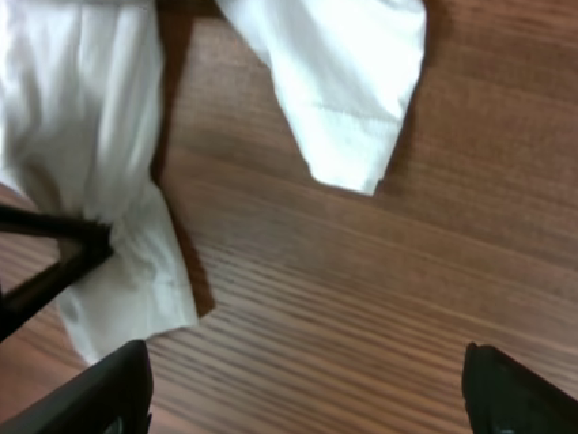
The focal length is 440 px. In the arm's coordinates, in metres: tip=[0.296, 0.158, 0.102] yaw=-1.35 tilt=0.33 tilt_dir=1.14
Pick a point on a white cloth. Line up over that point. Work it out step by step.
White cloth: at (46, 112)
Where the gripper would land: (384, 223)
Gap right in the picture ≈ -0.164 m
Gap up in the picture ≈ 0.050 m
Picture right, in the arm's axes = (cos(yaw), sin(yaw)) = (cos(-1.35), sin(-1.35)) = (0.219, -0.976)
Picture up, in the arm's axes = (-sin(yaw), cos(yaw)) = (0.976, 0.219)
Move = gap right * picture right + gap up * picture up = -0.164 * (0.219, -0.976) + 0.050 * (0.976, 0.219) = (0.013, 0.171) m
Target = tip + move = (0.296, 0.158) + (0.013, 0.171) = (0.309, 0.329) m
Distance to move = sqrt(0.013^2 + 0.171^2) = 0.171 m
Lined up before moving (within 0.02 m)? 0.171 >= 0.02, so no
